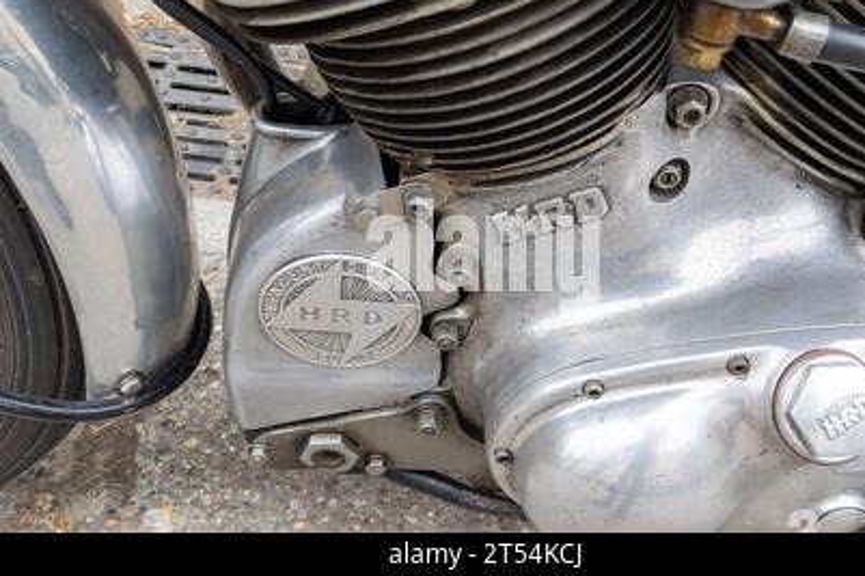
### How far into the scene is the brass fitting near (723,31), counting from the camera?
64.3 cm.

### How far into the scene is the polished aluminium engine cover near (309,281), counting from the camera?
73.5 cm.

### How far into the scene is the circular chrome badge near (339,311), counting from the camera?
74.5 cm.

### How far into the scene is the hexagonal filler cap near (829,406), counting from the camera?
72.6 cm.

